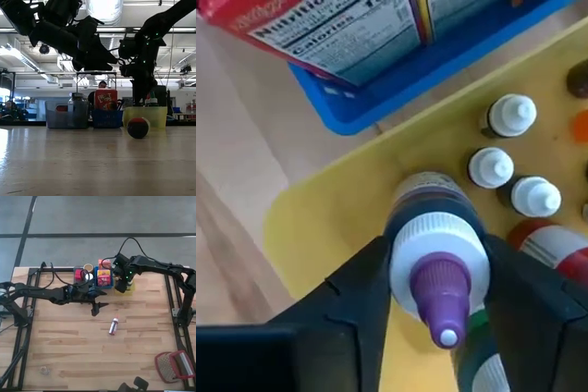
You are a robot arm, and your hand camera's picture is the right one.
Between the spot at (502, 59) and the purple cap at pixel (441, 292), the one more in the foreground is the purple cap at pixel (441, 292).
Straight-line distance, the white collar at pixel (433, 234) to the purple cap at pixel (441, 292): 16mm.
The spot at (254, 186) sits 191mm from the camera.
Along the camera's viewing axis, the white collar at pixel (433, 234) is 87mm out.
